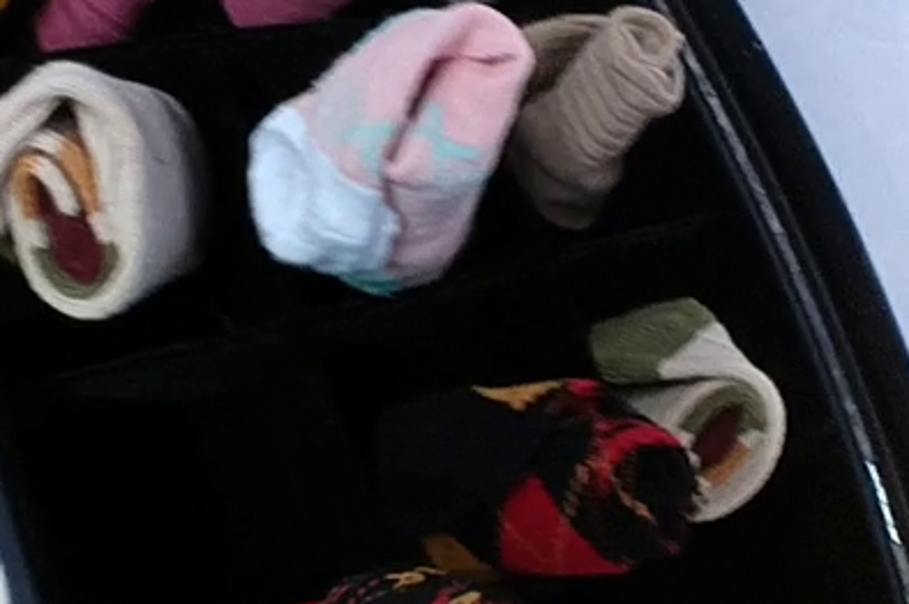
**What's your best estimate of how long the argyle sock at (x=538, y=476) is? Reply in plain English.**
I'd put the argyle sock at (x=538, y=476) at 0.076 m.

